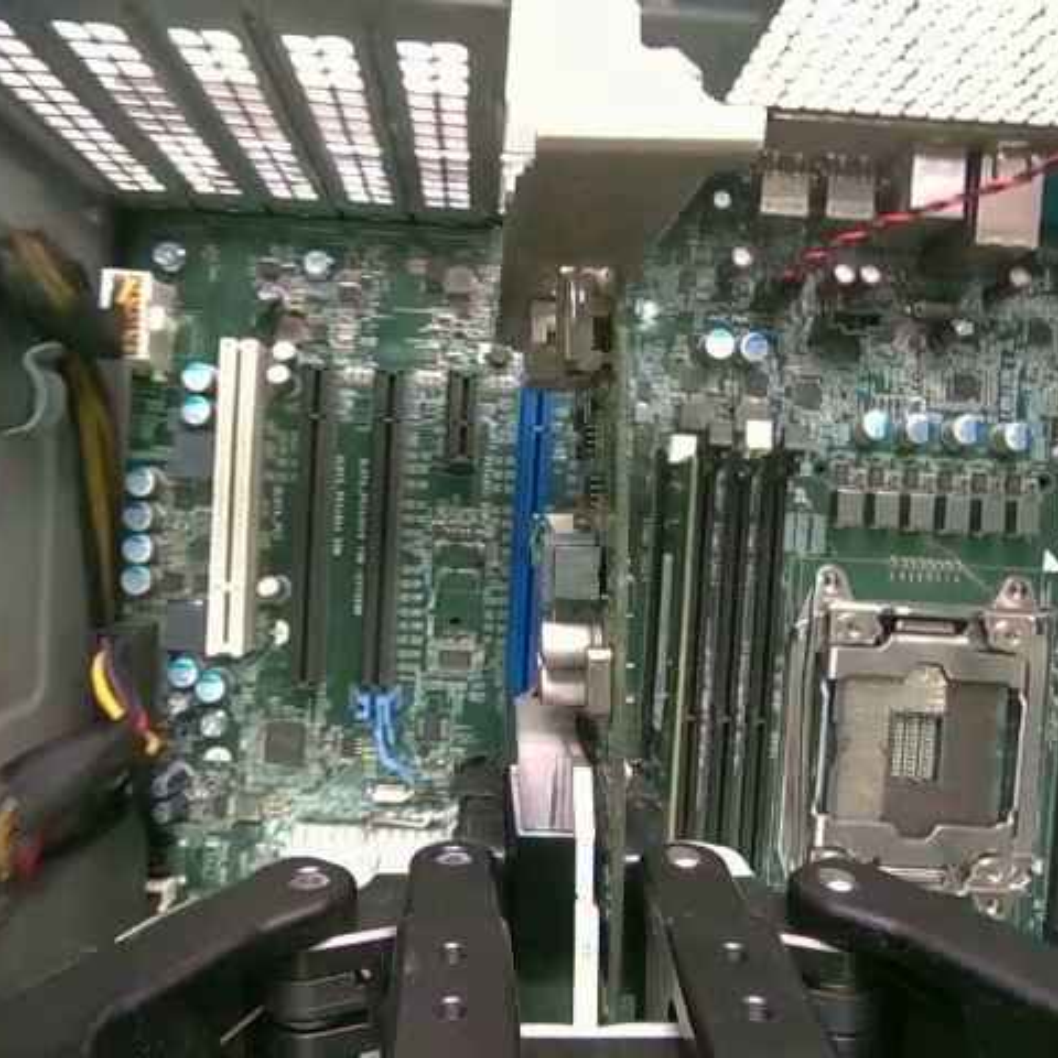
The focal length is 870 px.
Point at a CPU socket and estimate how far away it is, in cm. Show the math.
Pixel: (915, 704)
Edges: (783, 734), (1040, 750)
Apparent span = √((1040 − 783)² + (750 − 734)²) = 257 px
Actual span ≈ 7.7 cm
Distance = focal length × actual span ÷ apparent span = 870 × 7.7 ÷ 257 = 26.1 cm
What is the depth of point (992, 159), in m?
0.219
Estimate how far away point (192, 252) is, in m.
0.243
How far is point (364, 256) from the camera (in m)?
0.245
